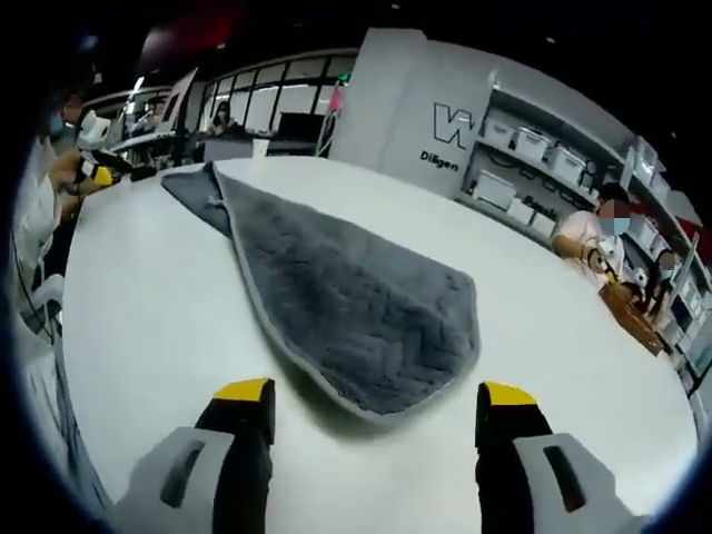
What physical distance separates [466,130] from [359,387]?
2813mm

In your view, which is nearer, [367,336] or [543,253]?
[367,336]

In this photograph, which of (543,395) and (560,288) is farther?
(560,288)

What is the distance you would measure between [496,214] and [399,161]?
132.5 cm

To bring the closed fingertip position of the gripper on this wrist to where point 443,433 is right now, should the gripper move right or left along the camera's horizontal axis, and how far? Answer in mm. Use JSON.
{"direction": "right", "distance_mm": 41}

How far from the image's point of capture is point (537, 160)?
141.7 centimetres

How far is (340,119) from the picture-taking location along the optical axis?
8.017ft

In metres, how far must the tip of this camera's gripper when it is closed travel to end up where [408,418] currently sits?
0.045

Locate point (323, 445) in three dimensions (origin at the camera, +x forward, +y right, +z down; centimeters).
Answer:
(11.0, -2.6, 9.8)

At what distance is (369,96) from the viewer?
2206 mm

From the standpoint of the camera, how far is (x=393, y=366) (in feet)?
0.518

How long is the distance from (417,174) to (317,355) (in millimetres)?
2775

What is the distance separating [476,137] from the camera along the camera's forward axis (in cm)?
161.5

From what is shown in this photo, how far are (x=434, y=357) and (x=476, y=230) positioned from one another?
1.888 ft

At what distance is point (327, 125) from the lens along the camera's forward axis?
241.2 centimetres

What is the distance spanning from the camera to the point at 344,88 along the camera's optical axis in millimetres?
2248

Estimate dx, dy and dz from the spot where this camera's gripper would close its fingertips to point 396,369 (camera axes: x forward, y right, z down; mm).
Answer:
(28, 9, 10)

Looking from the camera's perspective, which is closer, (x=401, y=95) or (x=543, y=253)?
(x=543, y=253)

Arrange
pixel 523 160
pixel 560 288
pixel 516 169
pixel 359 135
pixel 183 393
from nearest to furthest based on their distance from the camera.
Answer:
1. pixel 183 393
2. pixel 560 288
3. pixel 523 160
4. pixel 516 169
5. pixel 359 135

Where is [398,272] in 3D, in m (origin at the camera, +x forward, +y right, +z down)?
(0.286, 0.038, -0.006)

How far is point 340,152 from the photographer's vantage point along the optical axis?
104.38 inches

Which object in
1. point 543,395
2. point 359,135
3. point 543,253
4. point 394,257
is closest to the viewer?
point 543,395

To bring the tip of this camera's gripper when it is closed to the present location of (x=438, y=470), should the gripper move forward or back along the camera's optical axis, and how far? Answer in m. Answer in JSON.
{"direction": "back", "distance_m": 0.022}

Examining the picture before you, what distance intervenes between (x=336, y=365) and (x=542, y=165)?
7.610ft

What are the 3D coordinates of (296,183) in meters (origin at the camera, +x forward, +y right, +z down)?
(0.573, -0.190, -0.251)

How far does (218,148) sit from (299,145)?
102.1cm

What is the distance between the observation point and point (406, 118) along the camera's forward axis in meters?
2.287
